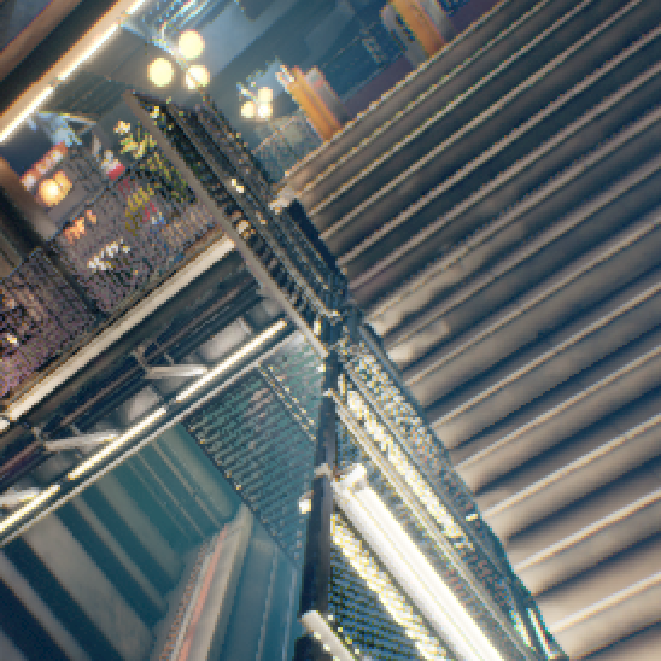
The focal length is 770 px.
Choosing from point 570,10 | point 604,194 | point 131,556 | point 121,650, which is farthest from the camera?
point 131,556

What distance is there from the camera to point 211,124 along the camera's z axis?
340 inches

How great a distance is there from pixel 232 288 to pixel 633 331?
234 inches

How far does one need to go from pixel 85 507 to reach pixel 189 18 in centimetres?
2546

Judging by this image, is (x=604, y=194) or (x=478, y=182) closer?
(x=604, y=194)

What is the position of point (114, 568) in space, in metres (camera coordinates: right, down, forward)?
(-5.19, 5.70, 17.44)

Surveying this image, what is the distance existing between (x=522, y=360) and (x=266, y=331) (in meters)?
6.02

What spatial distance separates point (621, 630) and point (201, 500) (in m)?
17.0

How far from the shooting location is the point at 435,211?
7534mm

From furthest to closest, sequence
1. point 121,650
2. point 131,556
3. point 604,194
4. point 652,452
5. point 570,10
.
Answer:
point 131,556 → point 121,650 → point 570,10 → point 604,194 → point 652,452

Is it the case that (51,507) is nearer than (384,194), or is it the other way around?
(384,194)

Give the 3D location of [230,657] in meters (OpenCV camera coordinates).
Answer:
(-2.11, 6.72, 15.31)

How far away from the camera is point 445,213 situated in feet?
24.6

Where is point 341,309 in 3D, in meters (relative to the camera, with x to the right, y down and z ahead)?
(0.03, -0.16, 6.95)

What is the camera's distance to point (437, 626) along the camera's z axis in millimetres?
3751

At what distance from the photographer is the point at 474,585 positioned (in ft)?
16.9

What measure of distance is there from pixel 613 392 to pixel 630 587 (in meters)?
1.39

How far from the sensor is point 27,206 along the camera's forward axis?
2077 cm

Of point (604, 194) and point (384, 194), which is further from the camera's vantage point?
point (384, 194)

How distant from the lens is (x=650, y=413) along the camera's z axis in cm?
540

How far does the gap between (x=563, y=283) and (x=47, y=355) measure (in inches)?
253

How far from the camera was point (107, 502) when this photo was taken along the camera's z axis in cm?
1864

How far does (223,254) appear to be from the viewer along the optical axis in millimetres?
9406
